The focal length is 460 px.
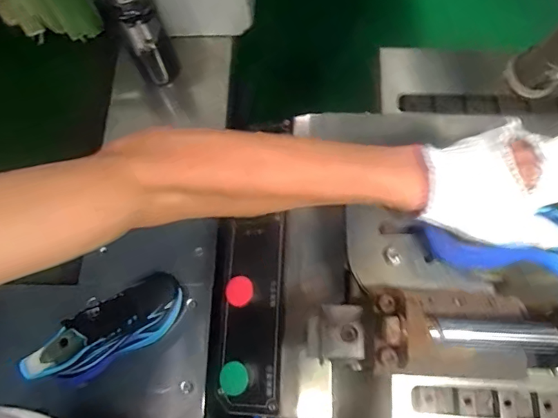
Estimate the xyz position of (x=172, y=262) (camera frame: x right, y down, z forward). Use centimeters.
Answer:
(-18.5, 9.3, 80.0)

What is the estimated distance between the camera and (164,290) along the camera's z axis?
2.370ft

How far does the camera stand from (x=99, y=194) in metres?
0.32

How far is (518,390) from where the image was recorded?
0.48 metres

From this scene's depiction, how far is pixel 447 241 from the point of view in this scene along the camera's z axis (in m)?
0.48

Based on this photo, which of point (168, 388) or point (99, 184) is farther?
point (168, 388)

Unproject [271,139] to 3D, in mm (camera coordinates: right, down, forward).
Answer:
(-6, -55, 369)

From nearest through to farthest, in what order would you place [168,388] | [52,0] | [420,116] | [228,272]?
[420,116], [228,272], [168,388], [52,0]

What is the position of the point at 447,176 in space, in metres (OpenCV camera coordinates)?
(0.137, -0.026, 0.373)

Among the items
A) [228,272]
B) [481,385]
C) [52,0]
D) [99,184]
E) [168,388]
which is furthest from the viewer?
[52,0]

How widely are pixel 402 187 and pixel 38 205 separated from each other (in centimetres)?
26.0

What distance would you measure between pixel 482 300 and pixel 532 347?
0.224 ft

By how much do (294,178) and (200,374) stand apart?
0.49 meters

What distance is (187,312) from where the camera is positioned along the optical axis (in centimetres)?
77.9

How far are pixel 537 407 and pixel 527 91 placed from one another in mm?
322

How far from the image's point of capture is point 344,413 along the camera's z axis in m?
0.66

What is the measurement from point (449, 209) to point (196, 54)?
73.8 centimetres

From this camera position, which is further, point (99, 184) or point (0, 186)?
point (99, 184)

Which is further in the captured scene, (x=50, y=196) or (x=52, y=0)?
(x=52, y=0)

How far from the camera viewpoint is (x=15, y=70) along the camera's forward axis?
1.05m

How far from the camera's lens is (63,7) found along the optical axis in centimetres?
92.0

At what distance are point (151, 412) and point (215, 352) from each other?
0.508 ft

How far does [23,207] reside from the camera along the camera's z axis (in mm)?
288
